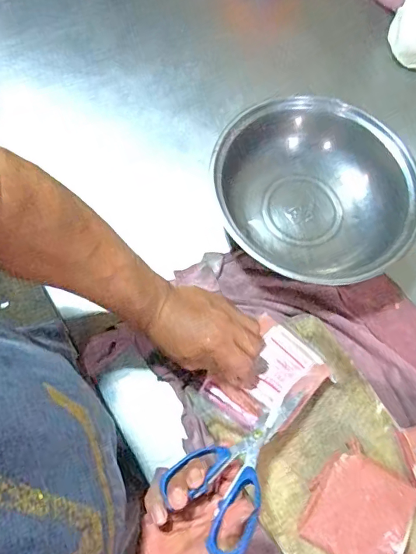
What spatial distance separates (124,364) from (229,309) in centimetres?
17.6

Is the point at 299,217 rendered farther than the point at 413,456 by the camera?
Yes

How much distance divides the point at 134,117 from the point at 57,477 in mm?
575

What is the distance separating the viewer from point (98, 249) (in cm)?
40.3

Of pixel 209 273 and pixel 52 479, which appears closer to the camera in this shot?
pixel 52 479

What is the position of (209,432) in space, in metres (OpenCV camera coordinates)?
(0.003, 0.176, 0.537)

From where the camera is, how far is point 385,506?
49.0 centimetres

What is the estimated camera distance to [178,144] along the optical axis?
2.288 ft

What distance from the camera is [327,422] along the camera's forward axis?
21.15 inches

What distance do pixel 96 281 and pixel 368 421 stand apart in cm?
35.8

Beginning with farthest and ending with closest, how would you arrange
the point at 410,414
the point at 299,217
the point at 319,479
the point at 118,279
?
1. the point at 299,217
2. the point at 410,414
3. the point at 319,479
4. the point at 118,279

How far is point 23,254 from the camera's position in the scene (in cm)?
35.9

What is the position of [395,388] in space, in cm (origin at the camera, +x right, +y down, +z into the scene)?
(23.7, 13.7, 57.3)

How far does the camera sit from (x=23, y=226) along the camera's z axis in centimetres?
34.4

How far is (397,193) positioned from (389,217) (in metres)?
0.034

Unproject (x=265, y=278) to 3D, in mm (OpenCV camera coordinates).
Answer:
(79, -1, 616)

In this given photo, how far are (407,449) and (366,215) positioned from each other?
29.3 centimetres

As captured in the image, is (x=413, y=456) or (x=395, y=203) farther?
(x=395, y=203)

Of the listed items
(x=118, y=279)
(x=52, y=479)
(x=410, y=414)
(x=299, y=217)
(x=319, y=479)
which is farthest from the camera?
(x=299, y=217)

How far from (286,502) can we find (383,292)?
11.64 inches

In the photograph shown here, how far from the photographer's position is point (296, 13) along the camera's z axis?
825mm

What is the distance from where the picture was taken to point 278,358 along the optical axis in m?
0.532

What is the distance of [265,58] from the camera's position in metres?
0.852
